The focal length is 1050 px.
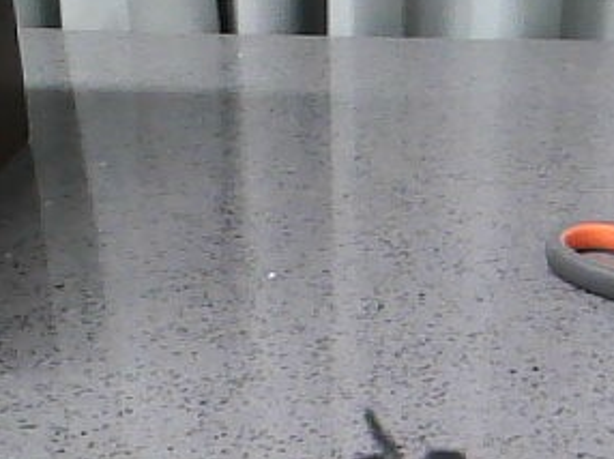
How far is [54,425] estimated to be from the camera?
301 mm

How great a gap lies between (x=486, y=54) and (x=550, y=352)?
1.334 ft

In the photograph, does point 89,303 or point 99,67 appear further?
point 99,67

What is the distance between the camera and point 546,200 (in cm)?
45.3

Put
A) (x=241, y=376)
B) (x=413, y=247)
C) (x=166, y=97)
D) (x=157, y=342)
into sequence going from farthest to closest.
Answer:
(x=166, y=97), (x=413, y=247), (x=157, y=342), (x=241, y=376)

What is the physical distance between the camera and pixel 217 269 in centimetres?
39.4

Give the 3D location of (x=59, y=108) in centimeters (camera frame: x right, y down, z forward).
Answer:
(-13.2, -6.5, 58.6)

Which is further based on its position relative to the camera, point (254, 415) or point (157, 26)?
point (157, 26)

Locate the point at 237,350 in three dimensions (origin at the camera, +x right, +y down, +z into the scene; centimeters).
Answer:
(-2.2, 3.8, 33.7)

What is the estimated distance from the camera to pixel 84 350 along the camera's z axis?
0.34 m

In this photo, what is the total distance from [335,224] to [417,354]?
0.374ft

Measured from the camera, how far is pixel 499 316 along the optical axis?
1.160 ft

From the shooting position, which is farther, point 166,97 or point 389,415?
point 166,97

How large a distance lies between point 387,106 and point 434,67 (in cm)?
8.9

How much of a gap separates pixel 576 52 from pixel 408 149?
0.24m

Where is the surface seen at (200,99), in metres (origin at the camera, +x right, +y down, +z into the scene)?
(-0.059, -0.073, 0.602)

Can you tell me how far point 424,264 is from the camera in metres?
0.39

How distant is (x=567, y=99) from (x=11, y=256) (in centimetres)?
33.3

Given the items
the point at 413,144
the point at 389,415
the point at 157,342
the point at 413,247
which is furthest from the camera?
the point at 413,144

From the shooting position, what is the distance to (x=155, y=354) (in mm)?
335

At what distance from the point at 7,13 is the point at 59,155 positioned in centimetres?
6.7

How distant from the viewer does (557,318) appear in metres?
0.35

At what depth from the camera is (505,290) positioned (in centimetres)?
37.1
